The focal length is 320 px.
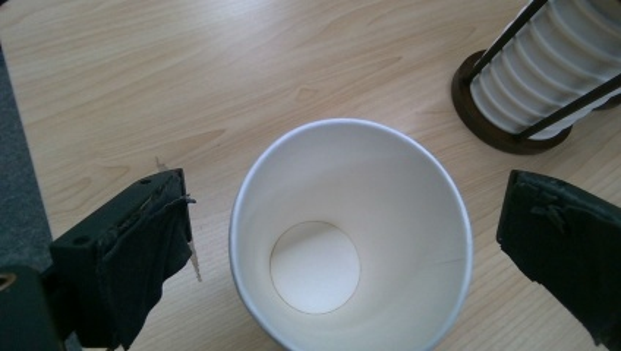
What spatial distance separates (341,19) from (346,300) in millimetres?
253

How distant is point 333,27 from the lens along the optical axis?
30.1 cm

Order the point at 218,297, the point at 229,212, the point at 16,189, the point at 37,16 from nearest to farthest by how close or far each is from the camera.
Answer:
the point at 218,297, the point at 229,212, the point at 37,16, the point at 16,189

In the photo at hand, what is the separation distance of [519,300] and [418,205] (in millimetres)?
145

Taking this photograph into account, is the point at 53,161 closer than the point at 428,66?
Yes

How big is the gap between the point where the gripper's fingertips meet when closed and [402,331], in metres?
0.058

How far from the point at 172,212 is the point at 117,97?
20.9cm

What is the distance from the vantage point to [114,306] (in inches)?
2.42

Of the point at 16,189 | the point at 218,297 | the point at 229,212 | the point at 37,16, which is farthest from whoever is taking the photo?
the point at 16,189

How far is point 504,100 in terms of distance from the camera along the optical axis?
240 millimetres

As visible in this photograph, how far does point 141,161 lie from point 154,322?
4.24 inches

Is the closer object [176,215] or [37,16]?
[176,215]

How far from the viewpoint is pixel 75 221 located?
20.3 centimetres

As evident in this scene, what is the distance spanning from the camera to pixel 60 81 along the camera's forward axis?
0.795ft

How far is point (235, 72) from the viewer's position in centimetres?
26.6

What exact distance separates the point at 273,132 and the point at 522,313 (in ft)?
0.713

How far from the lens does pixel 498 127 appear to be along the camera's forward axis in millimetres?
260

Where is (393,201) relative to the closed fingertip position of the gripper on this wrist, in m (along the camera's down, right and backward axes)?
(0.010, 0.028, -0.034)

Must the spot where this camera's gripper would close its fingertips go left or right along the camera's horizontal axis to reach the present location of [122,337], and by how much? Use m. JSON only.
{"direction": "left", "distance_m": 0.048}

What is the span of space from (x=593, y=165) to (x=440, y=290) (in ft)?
0.837

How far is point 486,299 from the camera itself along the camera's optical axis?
0.215m

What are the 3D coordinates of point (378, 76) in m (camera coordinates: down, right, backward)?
(-0.089, 0.061, -0.283)

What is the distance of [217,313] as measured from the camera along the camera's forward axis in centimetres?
19.2

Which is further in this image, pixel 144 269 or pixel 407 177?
pixel 407 177

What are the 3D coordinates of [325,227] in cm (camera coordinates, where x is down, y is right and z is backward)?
(3.6, 1.1, -22.1)

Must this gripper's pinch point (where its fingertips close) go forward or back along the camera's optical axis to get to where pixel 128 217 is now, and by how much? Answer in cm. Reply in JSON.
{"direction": "back", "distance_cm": 4.4}

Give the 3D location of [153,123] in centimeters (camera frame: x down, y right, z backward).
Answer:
(-3.9, -11.8, -23.8)
